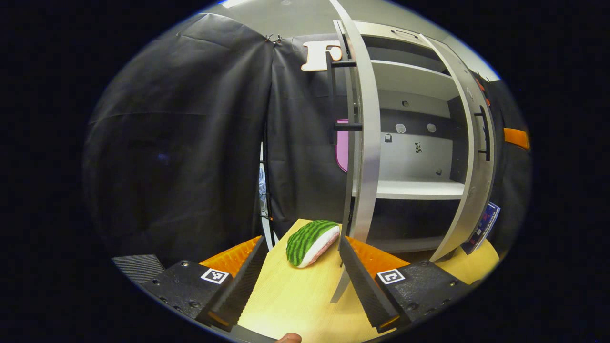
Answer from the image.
What's the depth of the green striped watermelon toy at (312, 236) in this frame?
[1] 36 inches
[2] 10 inches
[3] 68 inches
[4] 19 inches
Answer: [4]
Tell me which of point (427, 207) and point (309, 185) is more distant from the lens.
[1] point (427, 207)
[2] point (309, 185)
Answer: [2]
how far point (380, 87) from the green striped watermelon toy at (312, 236)
[1] 28 inches
[2] 15 inches
[3] 52 inches
Answer: [1]
What's the range from the camera to point (313, 242)?
[1] 30 inches
[2] 18 inches
[3] 85 inches
[4] 51 inches
Answer: [2]
Estimate how far from the lens point (380, 87) is.
[1] 19 inches
[2] 30 inches
Answer: [1]
